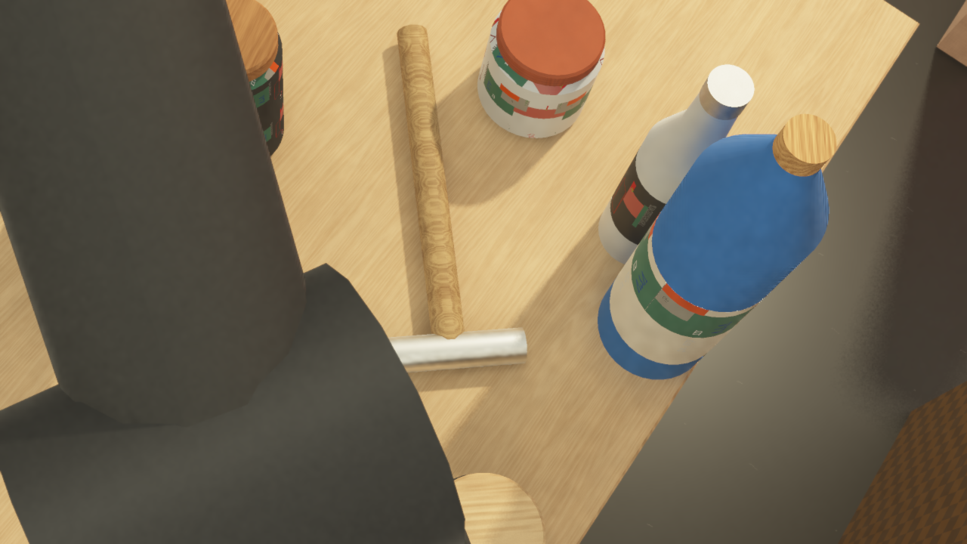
How far is the bottle located at [671, 159] from me, looking through this camera?
31.9 inches.

depth check: pixel [313, 263] vs pixel [854, 17], which is farther
Pixel [854, 17].

Tell me how far it is between the hammer located at [438, 236] and the bottle located at [671, 159].
7.6 inches.

Compute the depth of the hammer located at [438, 236] in camera coordinates.
35.8 inches.

What's the camera's distance to the jar located at [541, 65]?
35.2 inches.

